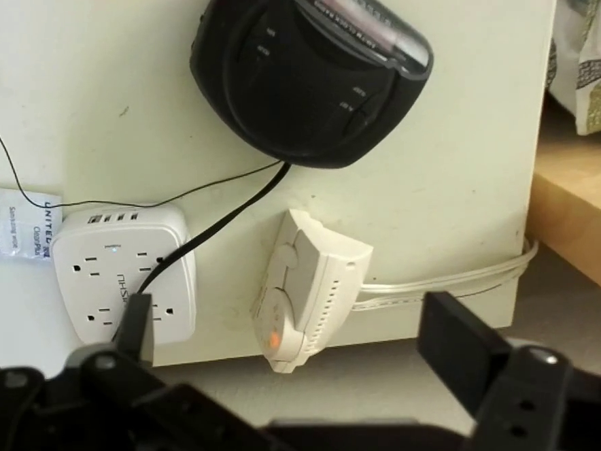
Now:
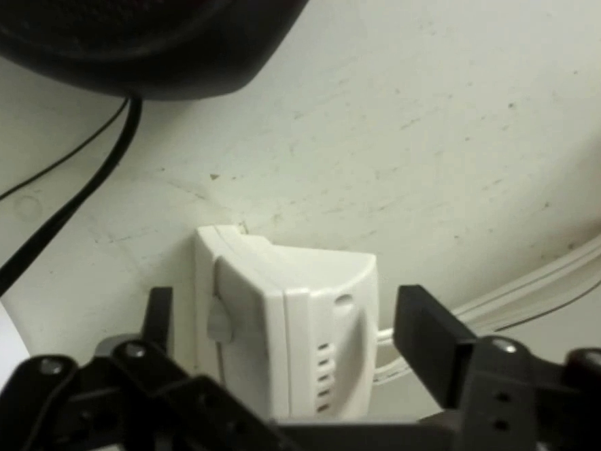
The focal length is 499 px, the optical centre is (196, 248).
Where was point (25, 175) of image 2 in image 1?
[220, 178]
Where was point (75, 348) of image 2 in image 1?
[217, 265]
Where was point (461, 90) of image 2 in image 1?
[448, 179]
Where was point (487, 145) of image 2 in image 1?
[455, 208]
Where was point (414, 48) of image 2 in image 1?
[429, 155]
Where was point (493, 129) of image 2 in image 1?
[460, 200]
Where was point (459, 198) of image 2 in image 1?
[434, 230]
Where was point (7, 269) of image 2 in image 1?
[214, 227]
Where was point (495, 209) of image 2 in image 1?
[452, 240]
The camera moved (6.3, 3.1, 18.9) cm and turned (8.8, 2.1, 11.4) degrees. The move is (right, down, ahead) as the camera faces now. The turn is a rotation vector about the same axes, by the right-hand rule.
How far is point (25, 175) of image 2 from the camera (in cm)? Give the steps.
Same point in image 1: (220, 178)
Lens distortion: small
Without the rotation = (220, 178) rotated by (-8.8, -2.1, -11.4) degrees = (195, 253)
Disparity in x = 195 − 25 = 170 px
Pixels from centre = 195 − 196 = -1 px
Depth = (focal length × move right − pixels from centre × move ahead) / disparity = (499 × 6.3 − (-1) × 18.9) / 170 = (3143.7 − (-18.9)) / 170 = 3162.6 / 170 = 18.6 cm
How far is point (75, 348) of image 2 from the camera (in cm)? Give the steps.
Same point in image 1: (217, 265)
Lens distortion: small
Without the rotation = (217, 265) rotated by (-8.8, -2.1, -11.4) degrees = (210, 339)
Disparity in x = 210 − 75 = 135 px
Pixels from centre = 210 − 196 = 14 px
Depth = (focal length × move right − pixels from centre × move ahead) / disparity = (499 × 6.3 − 14 × 18.9) / 135 = (3143.7 − 264.6) / 135 = 2879.1 / 135 = 21.3 cm
